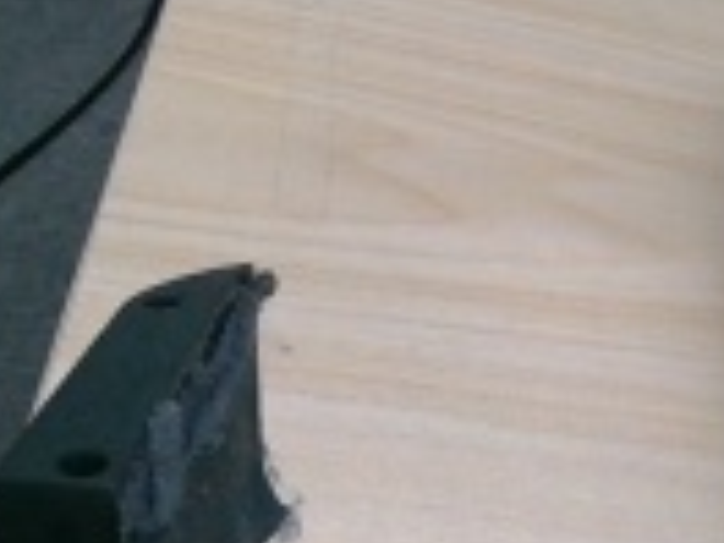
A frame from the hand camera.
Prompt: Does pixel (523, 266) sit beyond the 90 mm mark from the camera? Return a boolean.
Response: true

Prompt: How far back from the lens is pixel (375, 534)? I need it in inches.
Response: Roughly 6.3 in from the viewpoint.

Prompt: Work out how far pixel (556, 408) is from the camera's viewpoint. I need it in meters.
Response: That's 0.184 m.

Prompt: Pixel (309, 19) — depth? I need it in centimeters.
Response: Estimated at 25.6 cm.

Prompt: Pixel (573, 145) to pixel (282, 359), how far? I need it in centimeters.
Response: Roughly 8.8 cm in a straight line.

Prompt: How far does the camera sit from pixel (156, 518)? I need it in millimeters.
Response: 75 mm.

